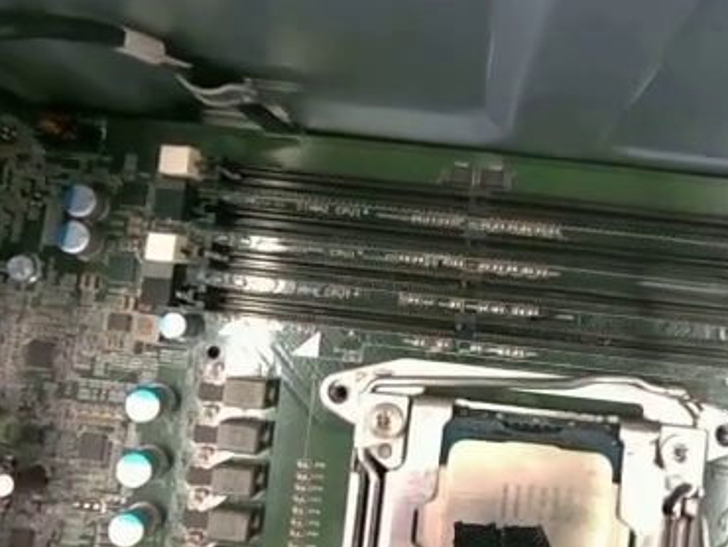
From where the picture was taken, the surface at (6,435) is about 20.4 cm away.
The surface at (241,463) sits 19.2 cm from the camera.
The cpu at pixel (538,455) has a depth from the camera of 18.0 cm.
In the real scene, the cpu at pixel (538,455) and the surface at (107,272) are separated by 11.6 cm, point to point.
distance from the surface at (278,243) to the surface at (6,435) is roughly 8.3 cm
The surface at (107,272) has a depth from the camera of 20.4 cm.
